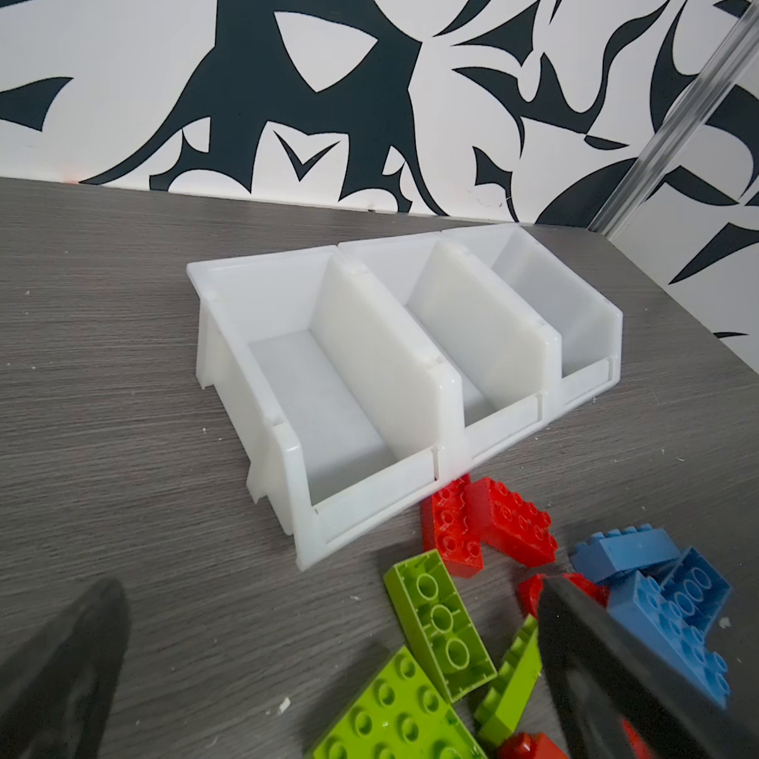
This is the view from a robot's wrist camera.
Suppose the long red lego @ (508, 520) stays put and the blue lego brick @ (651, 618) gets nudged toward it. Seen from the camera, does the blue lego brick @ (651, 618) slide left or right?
left
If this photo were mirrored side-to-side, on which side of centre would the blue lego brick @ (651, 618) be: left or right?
left
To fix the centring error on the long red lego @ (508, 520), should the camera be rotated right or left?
right
